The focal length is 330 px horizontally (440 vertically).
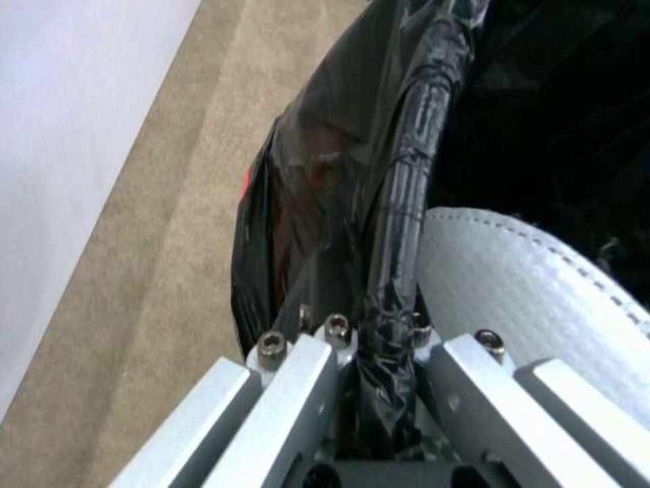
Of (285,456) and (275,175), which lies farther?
(275,175)

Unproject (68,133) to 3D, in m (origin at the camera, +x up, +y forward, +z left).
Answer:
(0.111, 0.443, 0.344)

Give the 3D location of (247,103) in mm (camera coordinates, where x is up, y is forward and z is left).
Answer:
(257, 816, 187)

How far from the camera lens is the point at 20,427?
42.2 cm

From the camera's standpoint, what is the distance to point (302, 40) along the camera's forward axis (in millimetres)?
1023

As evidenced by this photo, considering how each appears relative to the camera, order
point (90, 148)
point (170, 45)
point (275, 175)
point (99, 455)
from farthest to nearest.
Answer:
point (170, 45) → point (90, 148) → point (99, 455) → point (275, 175)

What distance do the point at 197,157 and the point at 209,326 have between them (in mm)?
292

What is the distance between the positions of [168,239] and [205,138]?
0.215 meters

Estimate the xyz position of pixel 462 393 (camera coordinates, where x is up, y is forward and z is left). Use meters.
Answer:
(-0.027, 0.080, -0.034)

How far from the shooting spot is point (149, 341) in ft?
1.657

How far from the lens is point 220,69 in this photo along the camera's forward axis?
845 millimetres

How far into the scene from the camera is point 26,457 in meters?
0.411

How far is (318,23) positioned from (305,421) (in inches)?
46.18

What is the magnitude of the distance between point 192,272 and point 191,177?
16.8cm

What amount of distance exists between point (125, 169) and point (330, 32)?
73.3 centimetres

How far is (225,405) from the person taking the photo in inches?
2.96

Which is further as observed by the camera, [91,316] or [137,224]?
[137,224]

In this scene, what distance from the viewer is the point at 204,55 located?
853 mm

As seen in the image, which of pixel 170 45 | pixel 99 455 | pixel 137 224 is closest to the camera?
pixel 99 455

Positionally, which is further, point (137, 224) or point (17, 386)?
point (137, 224)

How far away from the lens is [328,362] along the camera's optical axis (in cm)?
8.5

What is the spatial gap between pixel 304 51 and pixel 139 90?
0.514 meters

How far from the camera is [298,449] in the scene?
2.80 inches
